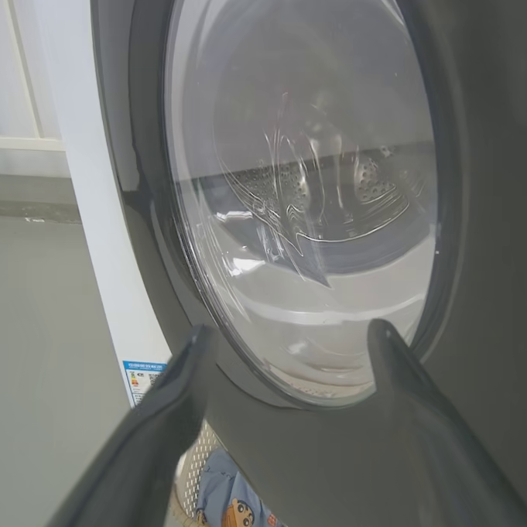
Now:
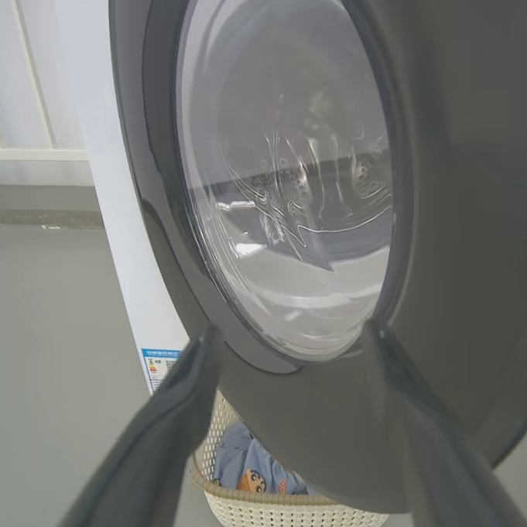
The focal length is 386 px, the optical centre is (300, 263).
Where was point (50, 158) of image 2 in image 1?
[37, 148]
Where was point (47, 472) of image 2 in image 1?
[16, 492]
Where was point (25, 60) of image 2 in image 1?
[13, 44]
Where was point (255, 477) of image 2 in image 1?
[243, 509]
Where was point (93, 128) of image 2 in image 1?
[72, 121]
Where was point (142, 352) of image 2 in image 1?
[123, 364]
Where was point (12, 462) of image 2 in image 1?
out of view
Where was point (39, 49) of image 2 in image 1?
[28, 33]
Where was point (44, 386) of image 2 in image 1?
[18, 395]
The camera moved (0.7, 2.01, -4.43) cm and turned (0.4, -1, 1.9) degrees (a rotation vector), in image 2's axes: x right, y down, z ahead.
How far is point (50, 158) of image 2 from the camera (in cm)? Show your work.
Match in image 1: (37, 148)
Lens distortion: small
With the camera's turn undone = (37, 148) rotated by (-0.4, 1, -1.9) degrees = (44, 161)
Shift in x = 44 - 50 = -6 px, too small to triangulate
Depth by eye ≈ 128.3 cm
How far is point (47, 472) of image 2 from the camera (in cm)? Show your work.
Match in image 1: (16, 492)
Lens distortion: too large to triangulate
Depth by eye ≈ 57.0 cm
